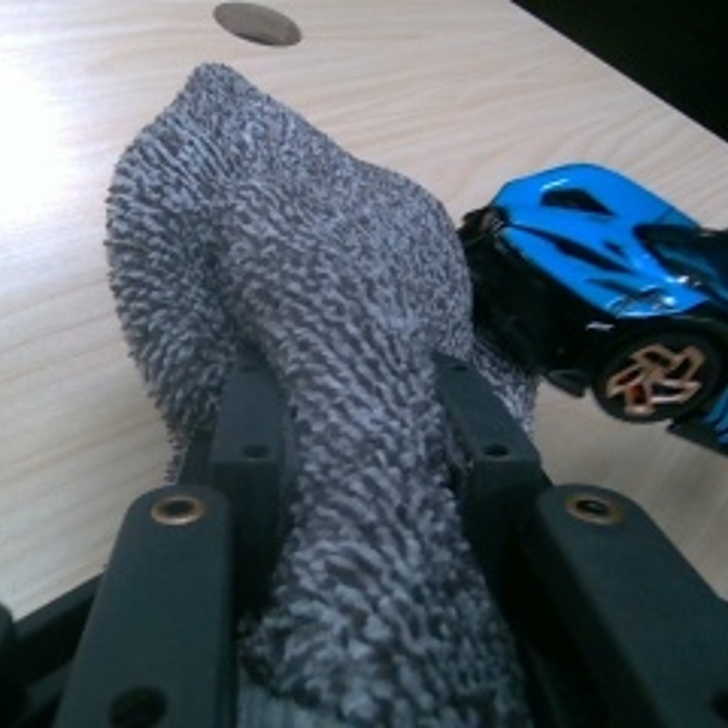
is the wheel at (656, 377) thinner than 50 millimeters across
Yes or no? yes
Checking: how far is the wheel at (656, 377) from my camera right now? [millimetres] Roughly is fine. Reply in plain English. I'd estimate 119 millimeters.
